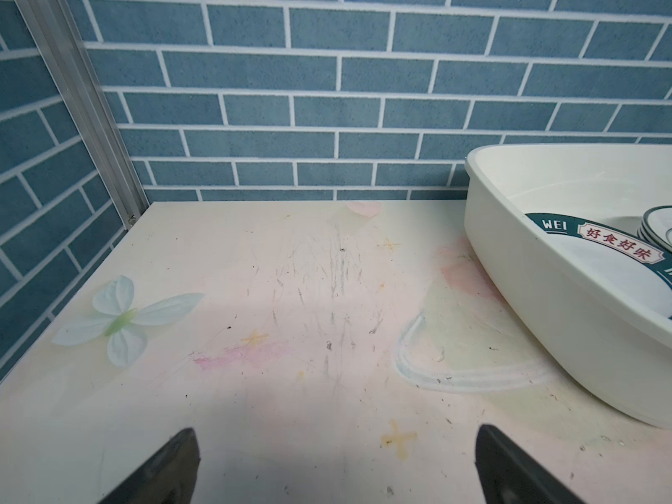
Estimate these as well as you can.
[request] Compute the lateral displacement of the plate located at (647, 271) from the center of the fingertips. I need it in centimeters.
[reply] right 32 centimeters
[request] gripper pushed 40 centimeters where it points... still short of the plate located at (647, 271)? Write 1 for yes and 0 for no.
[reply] 0
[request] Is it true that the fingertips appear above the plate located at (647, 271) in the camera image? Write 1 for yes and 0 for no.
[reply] 0
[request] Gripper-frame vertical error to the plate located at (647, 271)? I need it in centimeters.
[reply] down 4 centimeters
